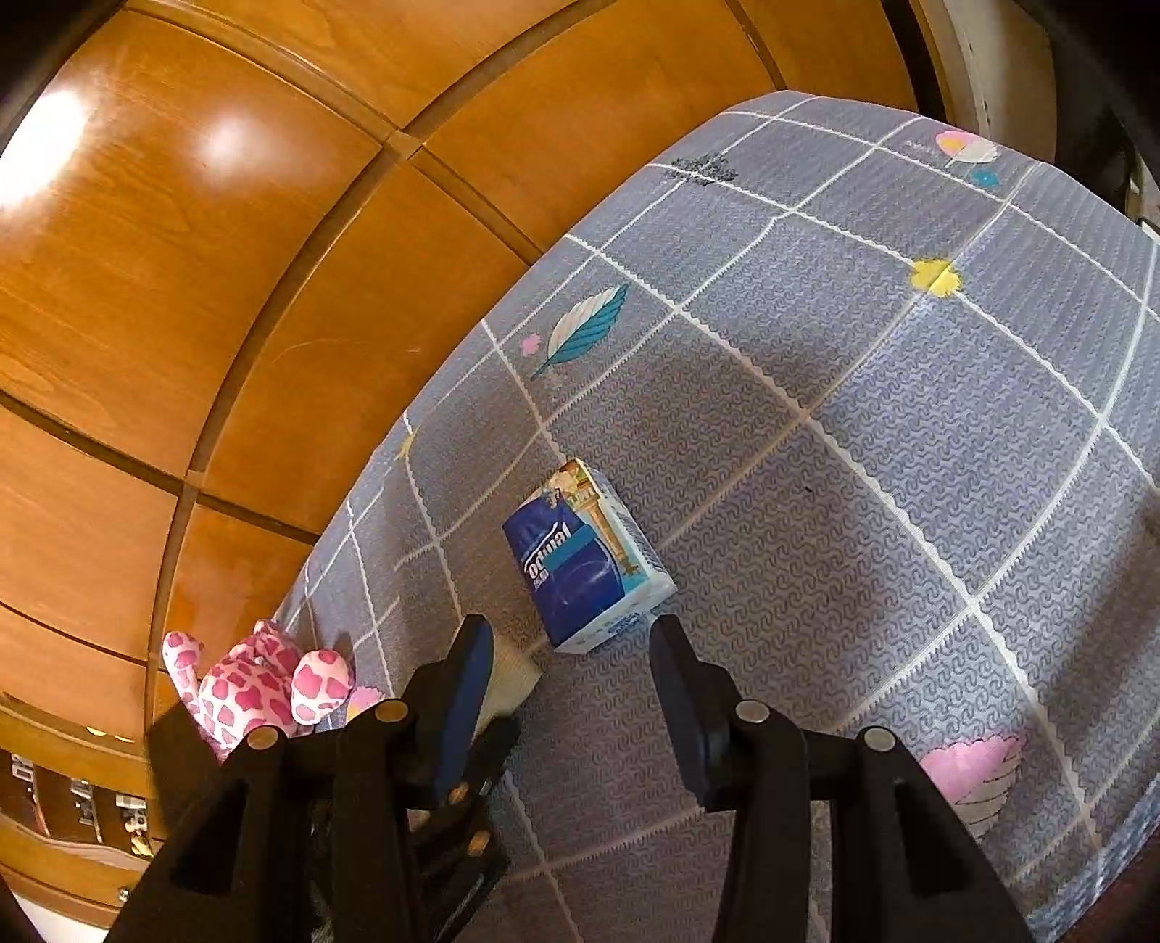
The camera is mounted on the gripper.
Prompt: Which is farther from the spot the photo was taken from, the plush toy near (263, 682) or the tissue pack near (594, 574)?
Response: plush toy

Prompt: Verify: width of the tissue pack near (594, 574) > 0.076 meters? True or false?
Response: false

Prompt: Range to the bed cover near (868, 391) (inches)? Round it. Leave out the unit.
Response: 6

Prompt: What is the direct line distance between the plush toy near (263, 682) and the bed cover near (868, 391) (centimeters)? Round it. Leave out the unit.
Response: 44

